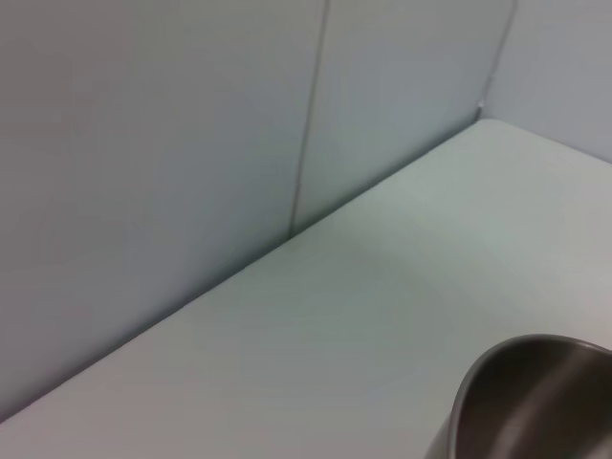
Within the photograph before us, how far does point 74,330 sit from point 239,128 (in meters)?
0.170

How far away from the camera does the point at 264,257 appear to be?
498 millimetres

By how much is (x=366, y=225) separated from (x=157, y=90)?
0.278m

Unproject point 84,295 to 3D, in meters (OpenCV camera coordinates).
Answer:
(-0.131, 0.039, 0.358)

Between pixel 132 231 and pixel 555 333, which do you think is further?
pixel 555 333

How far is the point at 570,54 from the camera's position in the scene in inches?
27.48

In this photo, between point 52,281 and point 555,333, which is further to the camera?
point 555,333

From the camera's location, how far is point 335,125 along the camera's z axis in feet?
1.661

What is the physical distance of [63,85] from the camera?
280 millimetres

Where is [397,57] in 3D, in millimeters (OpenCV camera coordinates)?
(90, -161, 540)

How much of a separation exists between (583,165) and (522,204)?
13.8 centimetres

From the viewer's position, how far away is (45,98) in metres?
0.276

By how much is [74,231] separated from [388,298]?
254mm

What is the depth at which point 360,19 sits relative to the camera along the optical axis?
461 millimetres

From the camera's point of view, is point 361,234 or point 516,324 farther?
point 361,234

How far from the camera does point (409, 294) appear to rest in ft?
1.583

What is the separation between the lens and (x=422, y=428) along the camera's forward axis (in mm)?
380
